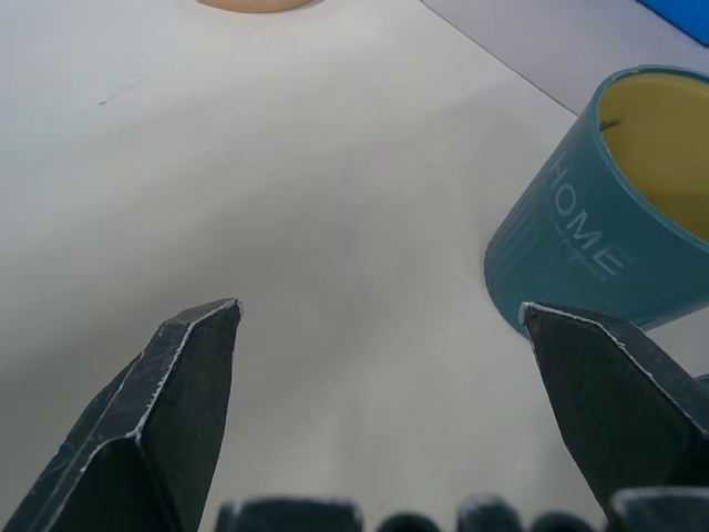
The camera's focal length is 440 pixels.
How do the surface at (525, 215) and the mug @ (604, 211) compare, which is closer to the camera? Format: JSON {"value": "mug @ (604, 211)"}
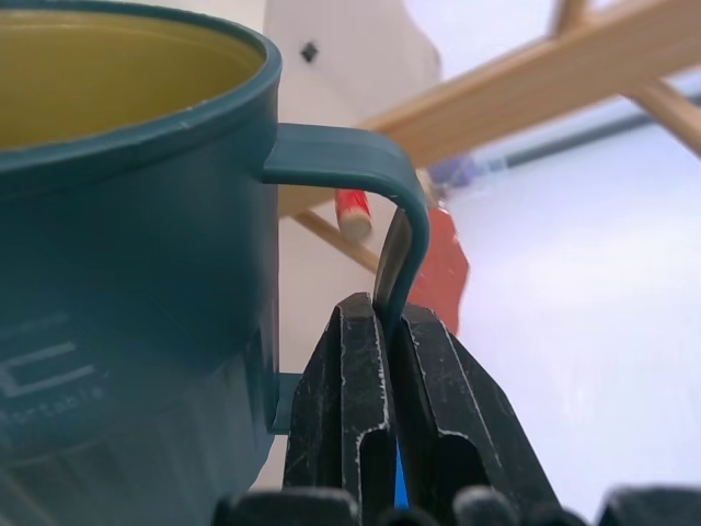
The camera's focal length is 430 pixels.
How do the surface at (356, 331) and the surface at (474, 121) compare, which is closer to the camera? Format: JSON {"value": "surface at (356, 331)"}
